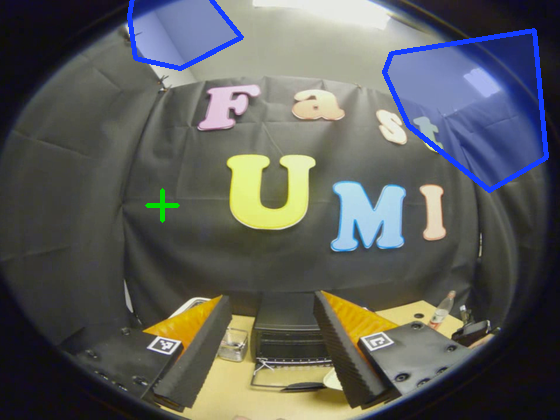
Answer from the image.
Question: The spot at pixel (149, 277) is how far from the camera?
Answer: ~24.8in

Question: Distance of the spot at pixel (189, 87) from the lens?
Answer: ~28.6in

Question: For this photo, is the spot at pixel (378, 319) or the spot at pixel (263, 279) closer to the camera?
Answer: the spot at pixel (378, 319)

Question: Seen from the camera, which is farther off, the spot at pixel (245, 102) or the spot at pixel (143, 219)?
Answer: the spot at pixel (245, 102)

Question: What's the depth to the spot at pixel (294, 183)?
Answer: ~27.5in

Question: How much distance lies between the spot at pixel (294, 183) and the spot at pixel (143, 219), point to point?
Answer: ~25.7in

